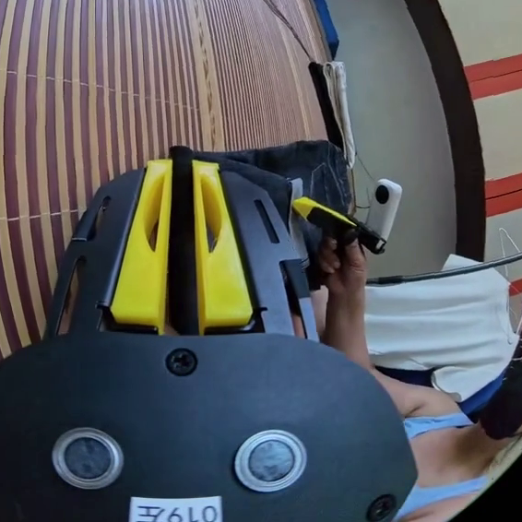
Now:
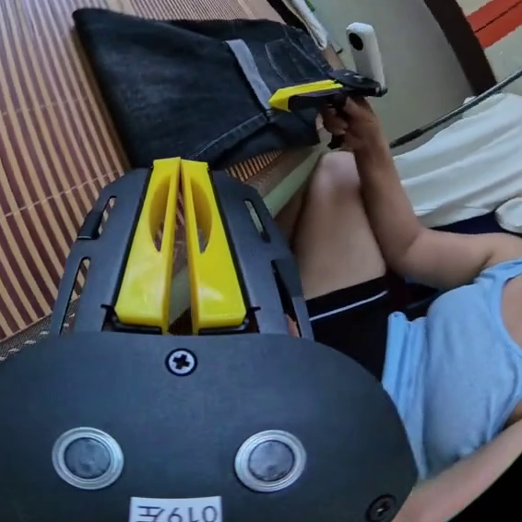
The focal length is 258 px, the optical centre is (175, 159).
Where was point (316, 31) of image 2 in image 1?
[349, 147]
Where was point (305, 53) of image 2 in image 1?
[336, 179]
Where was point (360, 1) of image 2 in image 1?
[392, 116]
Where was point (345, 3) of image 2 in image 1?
[378, 112]
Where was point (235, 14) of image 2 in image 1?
[296, 131]
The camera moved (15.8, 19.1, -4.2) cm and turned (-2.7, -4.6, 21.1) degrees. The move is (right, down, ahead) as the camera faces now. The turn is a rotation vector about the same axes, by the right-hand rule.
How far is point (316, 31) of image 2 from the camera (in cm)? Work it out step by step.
Match in image 1: (349, 147)
Lens distortion: too large to triangulate
Depth by eye ≈ 98.5 cm
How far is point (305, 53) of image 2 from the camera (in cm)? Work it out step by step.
Match in image 1: (336, 179)
Lens distortion: too large to triangulate
Depth by eye ≈ 84.0 cm
